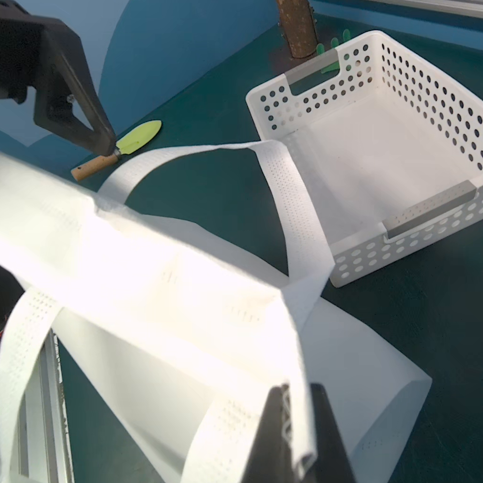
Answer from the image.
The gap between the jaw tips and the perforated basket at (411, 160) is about 37.8 cm.
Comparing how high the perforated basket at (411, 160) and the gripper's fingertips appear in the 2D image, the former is higher.
